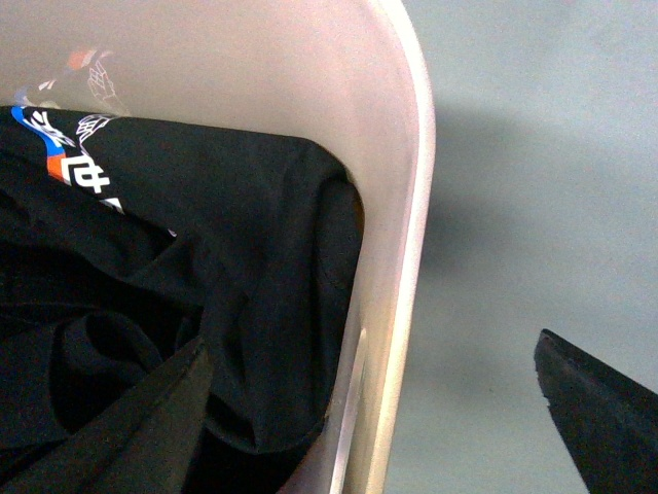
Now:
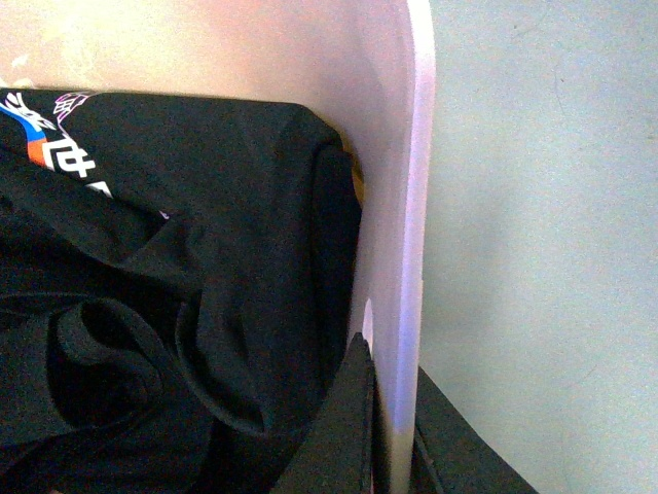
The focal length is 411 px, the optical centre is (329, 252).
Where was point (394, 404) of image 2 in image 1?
on the gripper
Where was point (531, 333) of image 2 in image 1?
hidden
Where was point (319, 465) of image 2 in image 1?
on the gripper
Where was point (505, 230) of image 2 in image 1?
[520, 227]
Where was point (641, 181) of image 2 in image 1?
out of view
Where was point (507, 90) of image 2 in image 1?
[528, 74]
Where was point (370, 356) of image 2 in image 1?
on the gripper
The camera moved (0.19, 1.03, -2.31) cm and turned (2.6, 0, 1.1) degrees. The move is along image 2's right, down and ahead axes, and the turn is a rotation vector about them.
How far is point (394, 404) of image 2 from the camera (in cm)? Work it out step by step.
In image 1: it moves with the camera, so can't triangulate
Depth by eye ≈ 7.2 cm
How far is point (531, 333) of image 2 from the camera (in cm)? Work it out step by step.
In image 1: hidden, so can't triangulate
Depth by eye ≈ 33.6 cm
